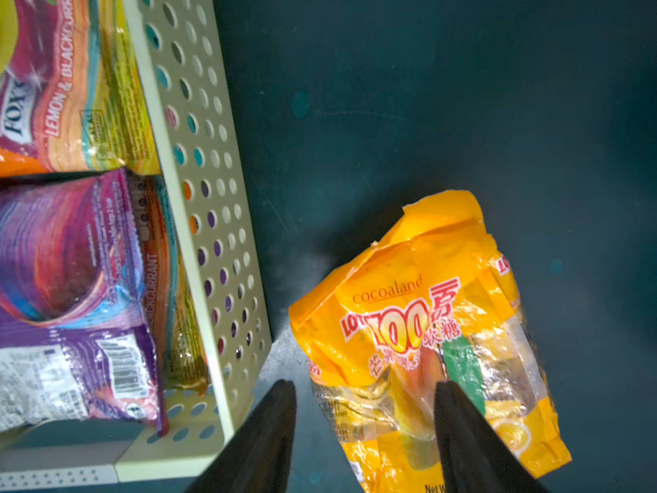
Does the spot at [159, 312] sit beyond the 9.6 cm mark from the camera?
yes
The counter at pixel [511, 107]: less than 7.2 cm from camera?
no
How far away from the viewer does the pale basket at pixel [195, 140] sit?
Depth: 14.3 cm.
Measured from the camera, is the spot at [535, 324] farther than the spot at [86, 211]?
yes
Depth to the spot at [49, 247], please.
15.3 cm, roughly.
I want the one farther from the camera, the spot at [92, 404] or the spot at [607, 392].
The spot at [607, 392] lies farther out.
distance camera the spot at [292, 276]
The spot at [292, 276] sits about 21.3 cm away.
